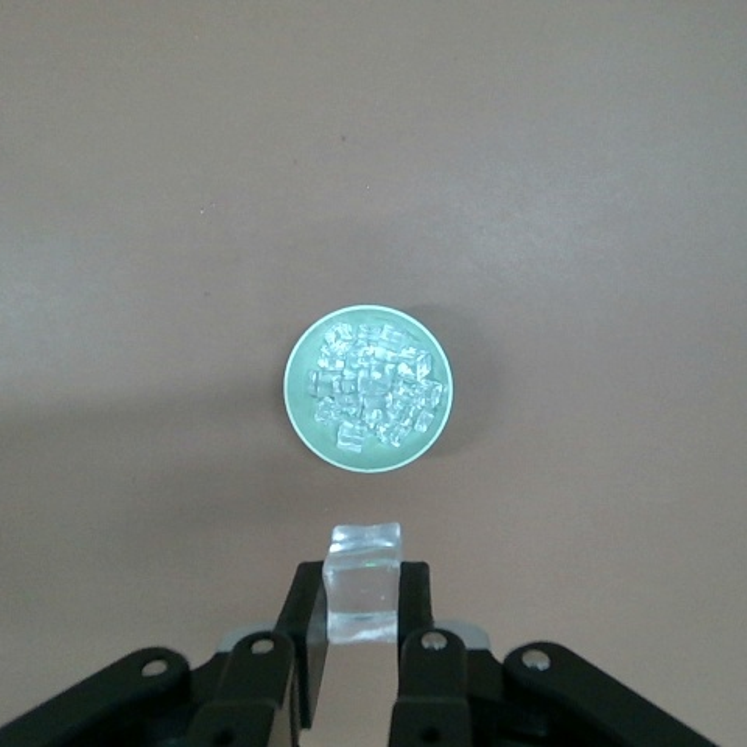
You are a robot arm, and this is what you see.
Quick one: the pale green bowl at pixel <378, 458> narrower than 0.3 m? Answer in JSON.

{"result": true}

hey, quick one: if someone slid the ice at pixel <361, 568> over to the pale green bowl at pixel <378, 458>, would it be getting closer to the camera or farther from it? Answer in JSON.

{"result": "farther"}

